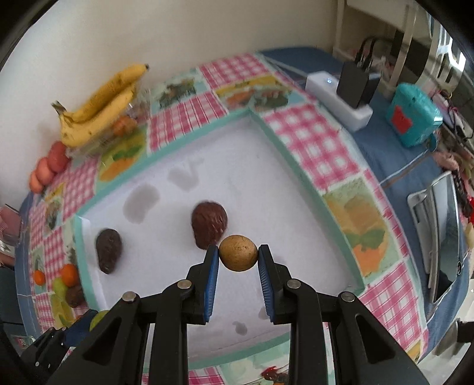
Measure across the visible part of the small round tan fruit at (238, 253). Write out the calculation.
Physical size ≈ 2.5 cm
Opposite edges: (238, 234), (238, 272)
Size in the image = 272 - 234 = 38 px
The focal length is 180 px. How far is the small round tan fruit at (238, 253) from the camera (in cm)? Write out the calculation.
Distance = focal length · physical size / size in the image = 180 · 2.5 / 38 = 11.8 cm
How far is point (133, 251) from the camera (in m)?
0.18
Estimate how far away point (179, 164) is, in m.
0.21
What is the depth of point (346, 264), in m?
0.14
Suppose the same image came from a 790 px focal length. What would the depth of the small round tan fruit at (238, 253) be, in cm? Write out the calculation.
Distance = focal length · physical size / size in the image = 790 · 2.5 / 38 = 52.0 cm
